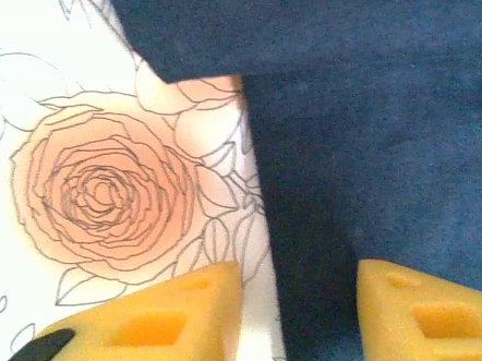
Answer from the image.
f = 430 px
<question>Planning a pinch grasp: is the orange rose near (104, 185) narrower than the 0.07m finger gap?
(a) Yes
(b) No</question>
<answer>a</answer>
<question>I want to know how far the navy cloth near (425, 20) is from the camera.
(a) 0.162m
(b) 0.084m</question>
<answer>b</answer>
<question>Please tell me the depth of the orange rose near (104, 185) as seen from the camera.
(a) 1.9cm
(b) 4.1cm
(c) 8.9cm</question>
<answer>c</answer>
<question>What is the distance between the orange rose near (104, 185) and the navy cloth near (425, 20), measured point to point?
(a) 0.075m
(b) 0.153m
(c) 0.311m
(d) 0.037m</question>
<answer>a</answer>
